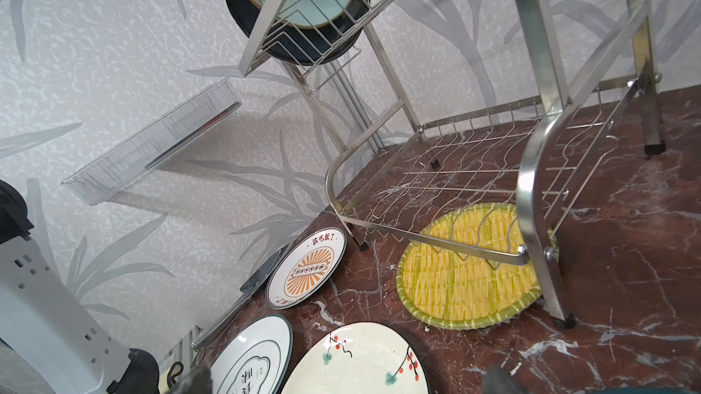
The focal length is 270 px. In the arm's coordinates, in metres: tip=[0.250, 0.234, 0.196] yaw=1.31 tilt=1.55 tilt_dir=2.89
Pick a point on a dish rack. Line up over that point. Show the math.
Dish rack: at (530, 159)
Where the gripper would land: below the picture
Gap right in the picture ≈ 0.130 m
Gap up in the picture ≈ 0.122 m
Picture right, in the arm's axes = (cos(yaw), sin(yaw)) = (cos(1.31), sin(1.31)) = (0.258, 0.966)
Picture up, in the arm's axes = (-sin(yaw), cos(yaw)) = (-0.966, 0.258)
Move = gap right * picture right + gap up * picture up = 0.130 * (0.258, 0.966) + 0.122 * (-0.966, 0.258) = (-0.084, 0.157) m
Goal = tip + move = (0.250, 0.234) + (-0.084, 0.157) = (0.166, 0.391) m
Length of the move = sqrt((-0.084)^2 + 0.157^2) = 0.178 m
Lined up already (within 0.02 m)? 0.178 >= 0.02, so no
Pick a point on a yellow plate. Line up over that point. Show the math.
Yellow plate: at (455, 292)
Where the gripper would land: below the picture
Gap right in the picture ≈ 0.043 m
Gap up in the picture ≈ 0.178 m
Picture right, in the arm's axes = (cos(yaw), sin(yaw)) = (cos(1.31), sin(1.31)) = (0.258, 0.966)
Picture up, in the arm's axes = (-sin(yaw), cos(yaw)) = (-0.966, 0.258)
Move = gap right * picture right + gap up * picture up = 0.043 * (0.258, 0.966) + 0.178 * (-0.966, 0.258) = (-0.161, 0.087) m
Goal = tip + move = (0.250, 0.234) + (-0.161, 0.087) = (0.089, 0.321) m
Length of the move = sqrt((-0.161)^2 + 0.087^2) = 0.183 m
Lined up already (within 0.02 m)? 0.183 >= 0.02, so no
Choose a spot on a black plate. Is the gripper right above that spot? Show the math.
Black plate: at (294, 46)
Where the gripper would land: below the picture
Gap right in the picture ≈ 0.016 m
Gap up in the picture ≈ 0.321 m
Picture right, in the arm's axes = (cos(yaw), sin(yaw)) = (cos(1.31), sin(1.31)) = (0.258, 0.966)
Picture up, in the arm's axes = (-sin(yaw), cos(yaw)) = (-0.966, 0.258)
Move = gap right * picture right + gap up * picture up = 0.016 * (0.258, 0.966) + 0.321 * (-0.966, 0.258) = (-0.306, 0.098) m
Goal = tip + move = (0.250, 0.234) + (-0.306, 0.098) = (-0.056, 0.332) m
Length of the move = sqrt((-0.306)^2 + 0.098^2) = 0.321 m
Lined up (within 0.02 m)? 0.321 >= 0.02, so no
